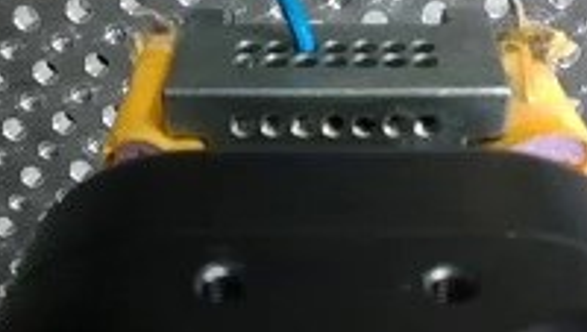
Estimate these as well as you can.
For this image, is the surface at x=500, y=13 less than 0.5 m away from the camera? (yes/no)

Yes

When you look at this photo, can you tell me which of the two, the surface at x=95, y=101 or the connector @ x=330, y=86, is positioned farther away from the camera that took it?

The surface at x=95, y=101 sits farther back.

What distance separates the surface at x=523, y=107 from the camera? (Unit: meters) Round it.

About 0.12 m.

Say the depth of the surface at x=391, y=51. (Unit: meters) Round it.

The depth is 0.13 m.

the depth at the surface at x=233, y=254? (Unit: meters) Round it.

Close to 0.08 m.

Let me know the depth of the surface at x=265, y=274. (Unit: meters) Round it.

Maybe 0.08 m.

